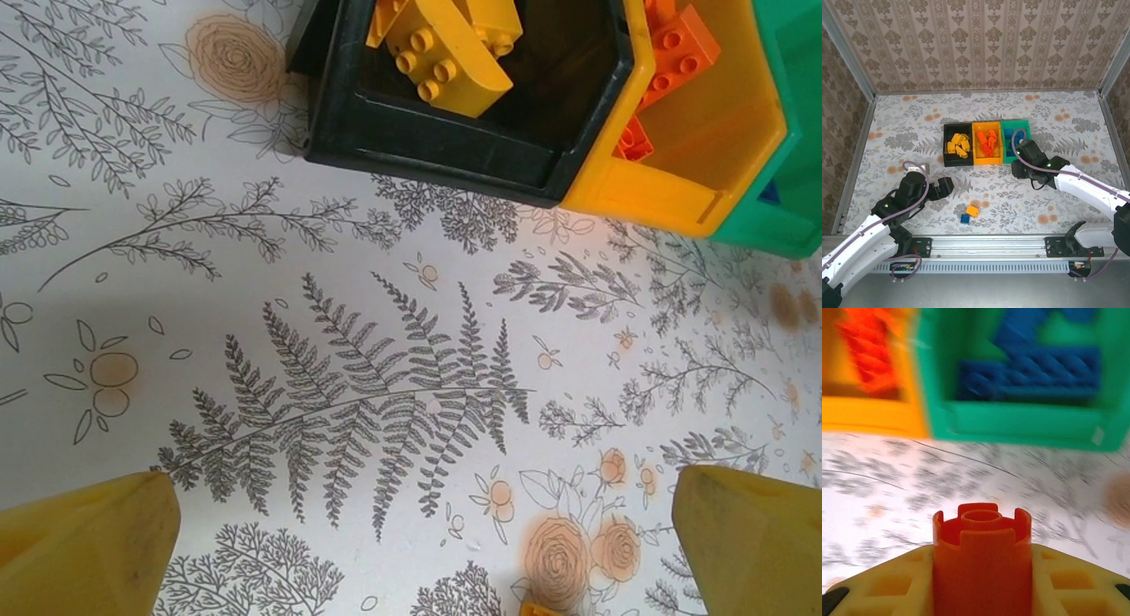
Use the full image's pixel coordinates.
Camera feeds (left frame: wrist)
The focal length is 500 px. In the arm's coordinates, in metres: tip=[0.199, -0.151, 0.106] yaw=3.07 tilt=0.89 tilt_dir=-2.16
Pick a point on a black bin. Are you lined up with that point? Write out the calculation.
Black bin: pixel (437, 146)
Going straight down, the gripper lands at: (282, 477)
Offset right in the picture ≈ 0.039 m
Offset up in the picture ≈ 0.117 m
Picture right, in the arm's axes = (cos(yaw), sin(yaw)) = (cos(3.07), sin(3.07)) = (-0.997, 0.072)
Picture up, in the arm's axes = (-sin(yaw), cos(yaw)) = (-0.072, -0.997)
Move = offset right × picture right + offset up × picture up = 0.039 × (-0.997, 0.072) + 0.117 × (-0.072, -0.997) = (-0.047, -0.114) m
New position = tip + move = (0.199, -0.151) + (-0.047, -0.114) = (0.152, -0.265) m
Length of the move = √((-0.047)² + (-0.114)²) = 0.123 m
Lined up (within 0.02 m)? 0.123 ≥ 0.02, so no
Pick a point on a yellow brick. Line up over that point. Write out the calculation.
Yellow brick: pixel (449, 58)
Going straight down, the gripper lands at: (282, 477)
Offset right in the picture ≈ 0.051 m
Offset up in the picture ≈ 0.169 m
Picture right, in the arm's axes = (cos(yaw), sin(yaw)) = (cos(3.07), sin(3.07)) = (-0.997, 0.072)
Picture up, in the arm's axes = (-sin(yaw), cos(yaw)) = (-0.072, -0.997)
Move = offset right × picture right + offset up × picture up = 0.051 × (-0.997, 0.072) + 0.169 × (-0.072, -0.997) = (-0.063, -0.165) m
New position = tip + move = (0.199, -0.151) + (-0.063, -0.165) = (0.136, -0.316) m
Length of the move = √((-0.063)² + (-0.165)²) = 0.177 m
Lined up before the move (within 0.02 m)? 0.177 ≥ 0.02, so no
